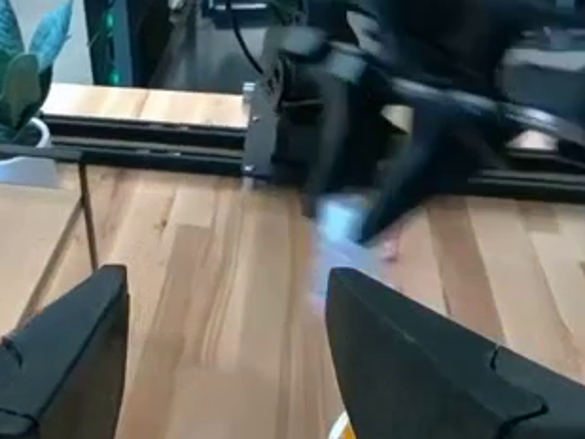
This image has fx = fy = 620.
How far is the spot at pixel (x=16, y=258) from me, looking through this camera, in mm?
Roughly 366 millimeters.
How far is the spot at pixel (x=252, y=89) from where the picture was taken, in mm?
Roughly 798 millimeters.
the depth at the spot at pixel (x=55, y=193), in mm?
Roughly 417 millimeters.
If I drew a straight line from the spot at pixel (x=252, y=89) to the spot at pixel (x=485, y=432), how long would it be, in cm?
Roughly 76.0 centimeters.
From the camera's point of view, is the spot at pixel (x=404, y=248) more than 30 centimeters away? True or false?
True.
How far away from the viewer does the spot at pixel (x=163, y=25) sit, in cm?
Roughly 246.3 centimeters.
